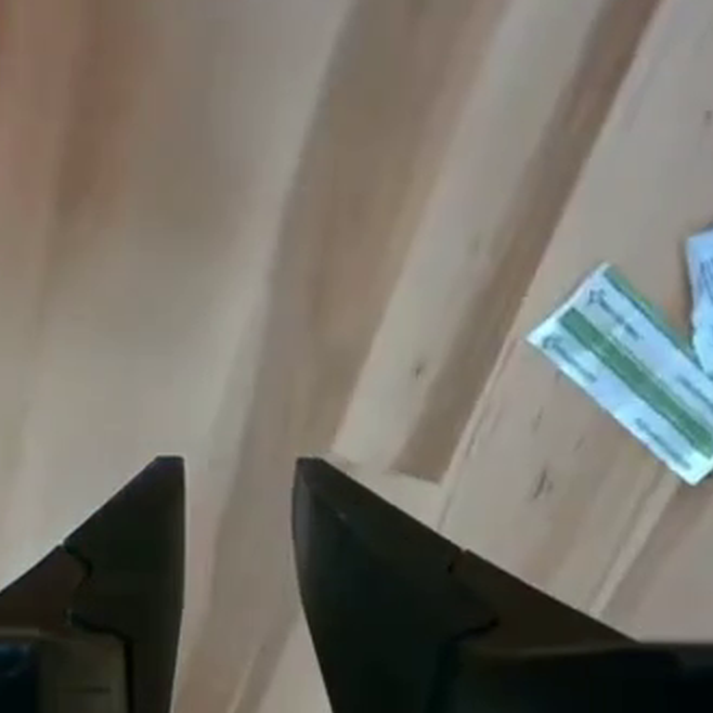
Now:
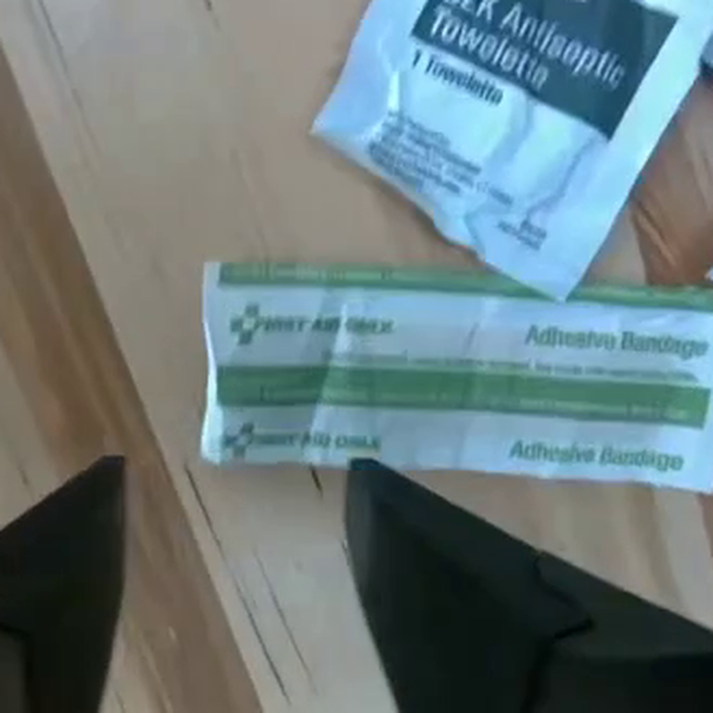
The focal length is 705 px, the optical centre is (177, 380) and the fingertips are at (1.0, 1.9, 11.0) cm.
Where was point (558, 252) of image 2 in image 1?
out of view
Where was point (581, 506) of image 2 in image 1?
[634, 462]
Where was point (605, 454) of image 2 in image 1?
[666, 445]
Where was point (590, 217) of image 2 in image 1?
out of view
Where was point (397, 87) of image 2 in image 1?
out of view
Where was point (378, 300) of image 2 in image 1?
[643, 323]
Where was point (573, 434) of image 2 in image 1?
[663, 429]
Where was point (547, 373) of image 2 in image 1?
[674, 398]
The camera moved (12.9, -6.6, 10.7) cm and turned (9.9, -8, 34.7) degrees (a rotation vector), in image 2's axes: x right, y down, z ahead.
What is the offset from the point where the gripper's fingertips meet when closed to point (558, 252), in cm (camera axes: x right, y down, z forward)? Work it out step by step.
In image 1: out of view, so can't triangulate
Depth by eye ≈ 11.3 cm
Right of the camera = (x - centre x) × depth / focal length = (558 - 177) × 11.3 / 705 = 6.1 cm
Down from the camera = (y - centre y) × depth / focal length = (252 - 380) × 11.3 / 705 = -2.1 cm
From the fingertips = (right, down, depth) - fingertips = (6.1, -2.1, 11.3) - (1.0, 1.9, 11.0) = (5.1, -4.0, 0.3) cm
Between the fingers? no
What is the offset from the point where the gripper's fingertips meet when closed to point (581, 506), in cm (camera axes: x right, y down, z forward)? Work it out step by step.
In image 1: (634, 462)
Lens distortion: small
Corrected for the turn = (634, 462) rotated by (-9.9, 8, -34.7) degrees = (781, 255)
Disparity in y = 255 - 506 = -251 px
Pixels from centre = 255 - 380 = -125 px
Depth = (focal length × move down - pixels from centre × move ahead) / disparity = (705 × (-6.6) - (-125) × 10.7) / (-251) = (-4653 - (-1337.5)) / (-251) = -3315.5 / (-251) = 13.2 cm
Right of the camera = (x - centre x) × depth / focal length = (581 - 177) × 13.2 / 705 = 7.6 cm
Down from the camera = (y - centre y) × depth / focal length = (506 - 380) × 13.2 / 705 = 2.4 cm
From the fingertips = (right, down, depth) - fingertips = (7.6, 2.4, 13.2) - (1.0, 1.9, 11.0) = (6.6, 0.5, 2.2) cm
Between the fingers? no
